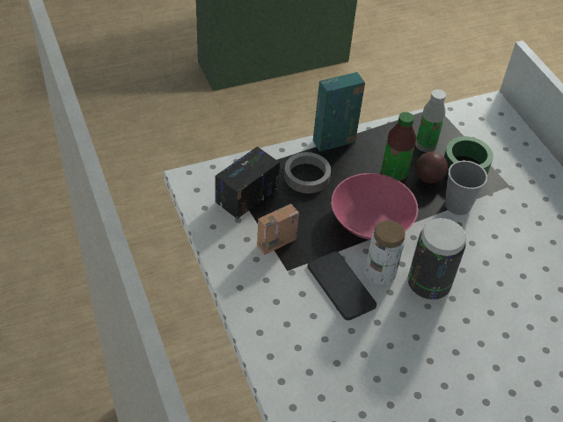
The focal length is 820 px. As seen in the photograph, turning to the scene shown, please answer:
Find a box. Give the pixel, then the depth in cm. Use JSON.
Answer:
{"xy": [246, 182], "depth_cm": 161.5}

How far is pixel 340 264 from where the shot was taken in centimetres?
158.5

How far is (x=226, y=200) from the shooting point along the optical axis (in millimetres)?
1644

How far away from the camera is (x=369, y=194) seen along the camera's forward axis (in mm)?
1702

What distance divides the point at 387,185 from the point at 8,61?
2.23 m

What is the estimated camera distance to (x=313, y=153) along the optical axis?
1.76 metres

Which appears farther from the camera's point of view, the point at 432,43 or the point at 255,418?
the point at 432,43

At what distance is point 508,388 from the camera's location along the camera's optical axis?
1434mm

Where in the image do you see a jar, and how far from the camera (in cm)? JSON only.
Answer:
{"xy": [384, 252], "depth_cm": 148.7}

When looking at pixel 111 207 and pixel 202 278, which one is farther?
pixel 202 278

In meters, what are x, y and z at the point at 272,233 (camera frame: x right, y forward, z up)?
(-0.018, 1.563, -0.043)

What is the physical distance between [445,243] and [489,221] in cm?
27.9

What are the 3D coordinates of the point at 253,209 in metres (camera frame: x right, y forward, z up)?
(-0.056, 1.676, 0.003)

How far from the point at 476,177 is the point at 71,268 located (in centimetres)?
151.9

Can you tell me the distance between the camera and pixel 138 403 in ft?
4.09

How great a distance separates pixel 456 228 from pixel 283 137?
174.7 centimetres

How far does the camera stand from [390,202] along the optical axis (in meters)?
1.69

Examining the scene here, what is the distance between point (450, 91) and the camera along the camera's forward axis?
339.6cm

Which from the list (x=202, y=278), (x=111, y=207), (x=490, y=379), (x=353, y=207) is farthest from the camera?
(x=202, y=278)
